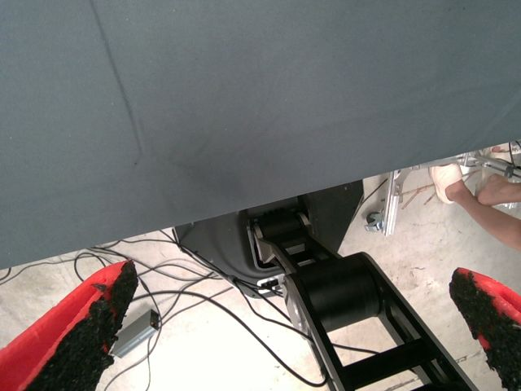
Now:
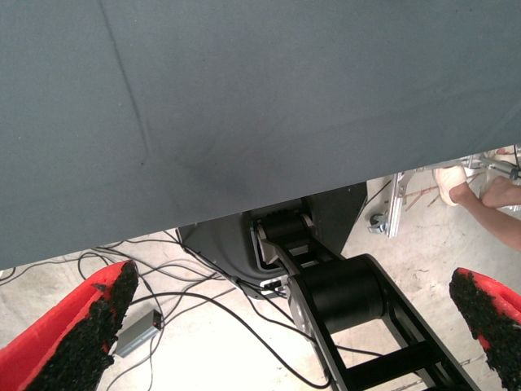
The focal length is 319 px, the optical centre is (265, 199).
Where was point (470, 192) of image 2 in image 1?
[465, 190]
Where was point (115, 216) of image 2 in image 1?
[109, 216]
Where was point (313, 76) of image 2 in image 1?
[307, 75]
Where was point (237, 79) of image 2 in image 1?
[230, 78]
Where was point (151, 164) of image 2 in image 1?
[145, 164]
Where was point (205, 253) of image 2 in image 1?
[202, 253]
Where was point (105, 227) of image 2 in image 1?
[99, 227]
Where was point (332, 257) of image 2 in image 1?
[329, 256]
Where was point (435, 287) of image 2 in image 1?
[431, 284]
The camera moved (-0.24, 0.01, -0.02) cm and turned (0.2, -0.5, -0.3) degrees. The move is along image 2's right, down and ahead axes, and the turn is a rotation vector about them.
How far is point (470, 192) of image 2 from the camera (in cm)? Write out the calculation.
Match in image 1: (465, 190)
Lens distortion: small
Without the rotation = (465, 190) rotated by (-0.2, 0.5, 0.3) degrees = (469, 192)
Shift in x = 469 - 470 = -1 px, too small to triangulate
Depth ~ 152.3 cm
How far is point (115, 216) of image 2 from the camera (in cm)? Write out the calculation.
Match in image 1: (109, 216)
Lens distortion: small
Without the rotation = (109, 216) rotated by (-0.2, 0.5, 0.3) degrees = (112, 216)
Shift in x = 112 - 115 = -3 px, too small to triangulate
Depth ~ 27.4 cm
